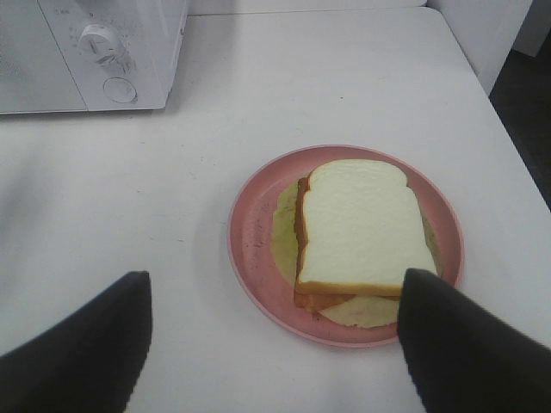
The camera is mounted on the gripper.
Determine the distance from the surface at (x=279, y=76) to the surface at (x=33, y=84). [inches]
11.6 inches

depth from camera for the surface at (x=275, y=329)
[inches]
It's 14.1 inches away.

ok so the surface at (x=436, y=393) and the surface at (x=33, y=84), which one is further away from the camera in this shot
I'd go with the surface at (x=33, y=84).

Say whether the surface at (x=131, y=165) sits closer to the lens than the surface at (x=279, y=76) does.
yes

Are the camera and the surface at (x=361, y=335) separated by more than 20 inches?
no

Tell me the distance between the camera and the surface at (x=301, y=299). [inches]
13.9 inches, roughly.

